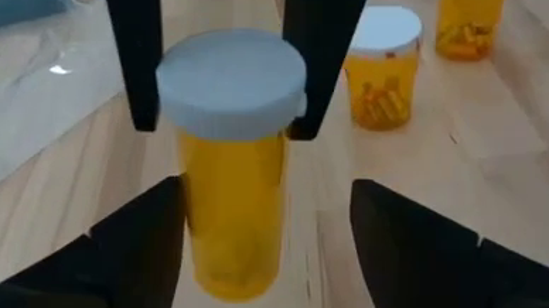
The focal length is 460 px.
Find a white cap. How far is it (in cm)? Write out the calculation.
Location: (234, 71)
Edge pixels: (157, 84), (304, 84)
Size in pixels = 304 - 157 = 147 px
Real size: about 2.6 cm
Distance = focal length * real size / size in pixels = 460 * 2.6 / 147 = 8.1 cm
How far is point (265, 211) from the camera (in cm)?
9.7
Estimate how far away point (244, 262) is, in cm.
10.4
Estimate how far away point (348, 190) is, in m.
0.268
